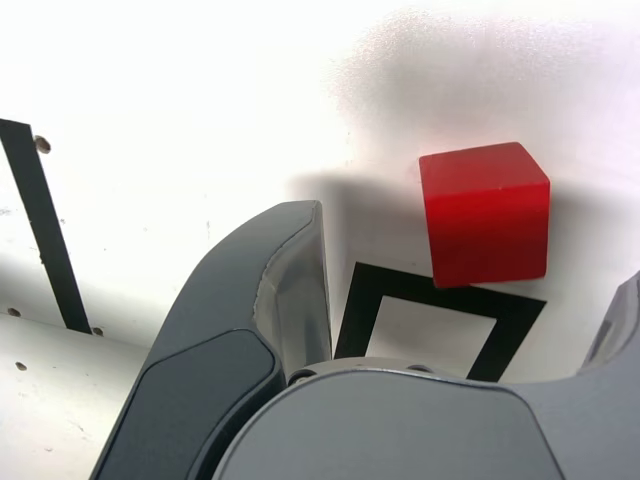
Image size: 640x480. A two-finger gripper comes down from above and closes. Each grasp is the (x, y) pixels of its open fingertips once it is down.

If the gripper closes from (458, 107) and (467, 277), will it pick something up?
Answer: Yes

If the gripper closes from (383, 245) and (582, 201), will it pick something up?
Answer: Yes

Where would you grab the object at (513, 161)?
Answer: [[397, 211], [557, 188]]

